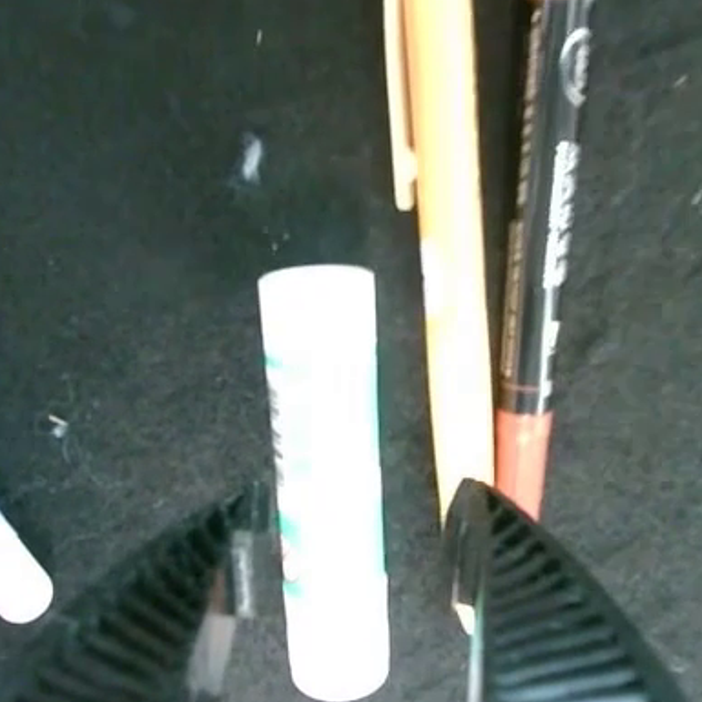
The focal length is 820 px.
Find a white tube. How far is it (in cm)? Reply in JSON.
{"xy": [321, 485], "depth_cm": 14.5}
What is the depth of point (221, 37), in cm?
15.1
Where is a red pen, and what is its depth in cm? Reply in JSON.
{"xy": [549, 230], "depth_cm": 15.7}
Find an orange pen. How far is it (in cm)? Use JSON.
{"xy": [443, 230], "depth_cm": 15.4}
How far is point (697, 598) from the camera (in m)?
0.19
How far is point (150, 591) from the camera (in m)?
0.11
